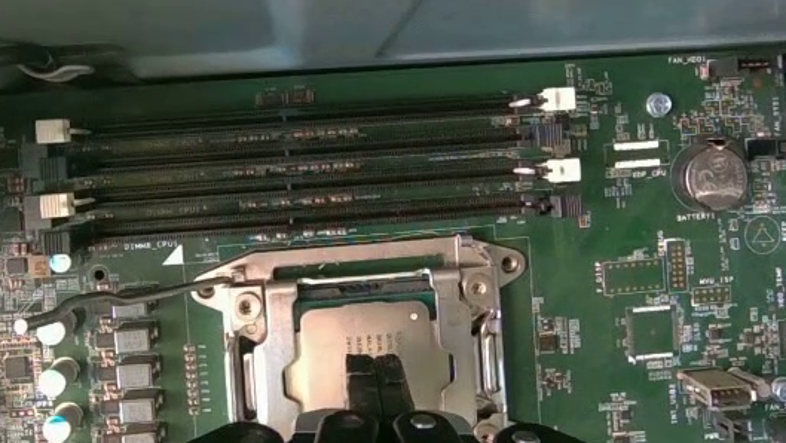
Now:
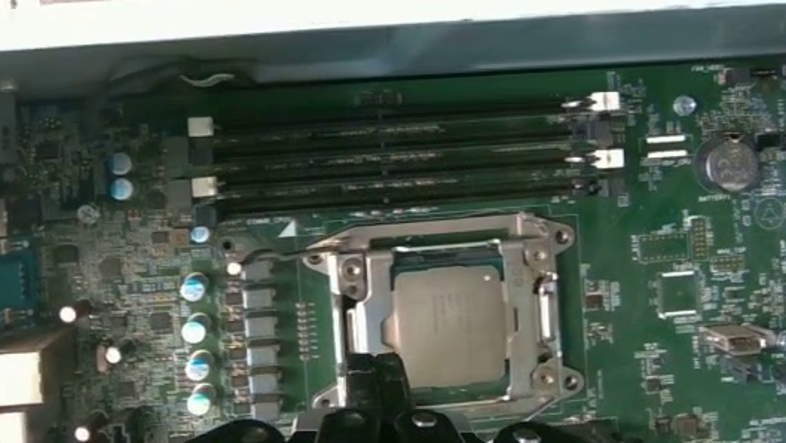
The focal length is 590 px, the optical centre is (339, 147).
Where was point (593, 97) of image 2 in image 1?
[545, 94]
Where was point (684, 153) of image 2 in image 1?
[658, 163]
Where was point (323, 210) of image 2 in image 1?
[216, 232]
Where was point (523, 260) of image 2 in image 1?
[460, 294]
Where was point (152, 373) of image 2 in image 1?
[7, 432]
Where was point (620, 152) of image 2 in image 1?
[576, 162]
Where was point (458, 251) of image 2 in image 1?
[381, 283]
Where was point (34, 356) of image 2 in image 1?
out of view
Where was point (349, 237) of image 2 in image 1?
[247, 265]
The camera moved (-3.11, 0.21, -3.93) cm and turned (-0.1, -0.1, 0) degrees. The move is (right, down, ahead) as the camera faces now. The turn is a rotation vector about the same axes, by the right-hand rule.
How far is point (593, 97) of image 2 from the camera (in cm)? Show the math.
In image 1: (545, 94)
Lens distortion: small
Without the rotation = (545, 94) rotated by (0.1, 0.1, 0) degrees = (546, 93)
Shift in x = 546 − 593 = -47 px
Pixels from centre = 546 − 339 = 207 px
Depth = (focal length × move right − pixels from centre × move ahead) ÷ shift = (590 × (-3.11) − 207 × (-3.93)) ÷ (-47) = (-1834.9 − (-813.51)) ÷ (-47) = -1021.39 ÷ (-47) = 21.7 cm
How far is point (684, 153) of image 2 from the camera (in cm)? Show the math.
In image 1: (658, 163)
Lens distortion: small
Without the rotation = (658, 163) rotated by (0.1, 0.1, 0) degrees = (659, 162)
Shift in x = 659 − 684 = -25 px
Pixels from centre = 659 − 339 = 320 px
Depth = (focal length × move right − pixels from centre × move ahead) ÷ shift = (590 × (-3.11) − 320 × (-3.93)) ÷ (-25) = (-1834.9 − (-1257.6)) ÷ (-25) = -577.3 ÷ (-25) = 23.1 cm
